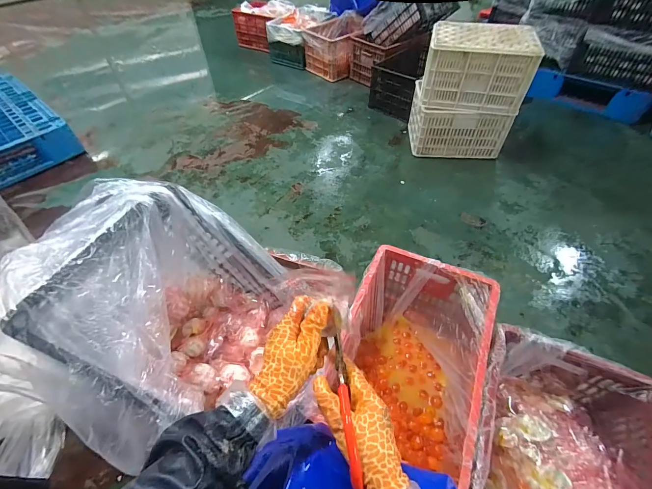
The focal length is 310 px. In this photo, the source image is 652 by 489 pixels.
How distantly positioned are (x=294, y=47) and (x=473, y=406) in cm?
220.4

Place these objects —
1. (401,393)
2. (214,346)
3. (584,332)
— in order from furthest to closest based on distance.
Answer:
1. (584,332)
2. (401,393)
3. (214,346)

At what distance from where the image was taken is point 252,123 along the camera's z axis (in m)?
1.712

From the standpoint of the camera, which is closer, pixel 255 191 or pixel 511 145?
pixel 255 191

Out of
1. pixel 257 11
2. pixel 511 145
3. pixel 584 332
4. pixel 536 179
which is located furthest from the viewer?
pixel 257 11

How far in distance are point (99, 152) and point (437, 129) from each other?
1668mm

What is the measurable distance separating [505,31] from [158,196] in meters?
1.362

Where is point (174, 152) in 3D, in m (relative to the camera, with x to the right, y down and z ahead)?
(-0.764, -0.463, 1.575)

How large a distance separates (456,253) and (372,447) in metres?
0.929

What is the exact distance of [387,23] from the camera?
1.694 metres

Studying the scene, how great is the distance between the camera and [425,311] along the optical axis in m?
0.942

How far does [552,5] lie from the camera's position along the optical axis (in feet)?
4.708

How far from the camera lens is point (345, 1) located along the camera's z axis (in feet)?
6.431

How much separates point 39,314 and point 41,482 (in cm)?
65.2

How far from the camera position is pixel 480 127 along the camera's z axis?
4.309 ft

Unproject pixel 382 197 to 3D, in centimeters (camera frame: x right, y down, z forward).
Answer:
(23.8, -19.7, 131.6)

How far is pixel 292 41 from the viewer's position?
6.523 ft

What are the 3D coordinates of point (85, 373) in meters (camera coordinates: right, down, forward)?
(-0.314, 0.168, 0.409)

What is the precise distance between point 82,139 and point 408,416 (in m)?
1.968

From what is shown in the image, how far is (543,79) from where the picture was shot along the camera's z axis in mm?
1650

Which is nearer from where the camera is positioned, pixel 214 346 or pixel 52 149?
pixel 214 346

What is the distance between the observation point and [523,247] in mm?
1131

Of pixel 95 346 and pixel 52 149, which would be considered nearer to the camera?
pixel 95 346
